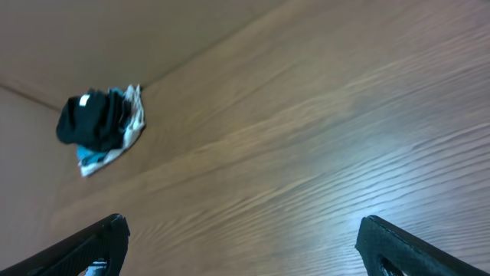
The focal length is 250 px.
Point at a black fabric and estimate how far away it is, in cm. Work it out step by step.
Location: (90, 123)
Endpoints: (86, 147), (101, 92)
Apparent size = sqrt((101 - 86)^2 + (147 - 92)^2) = 57 px
Actual size: about 18.3 cm
Distance from the camera = focal length * actual size / apparent size = 250 * 18.3 / 57 = 80.3 cm
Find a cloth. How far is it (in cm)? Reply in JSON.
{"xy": [135, 126], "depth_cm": 79.5}
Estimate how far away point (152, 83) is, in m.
0.936
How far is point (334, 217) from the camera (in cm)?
39.4
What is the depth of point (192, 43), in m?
0.811
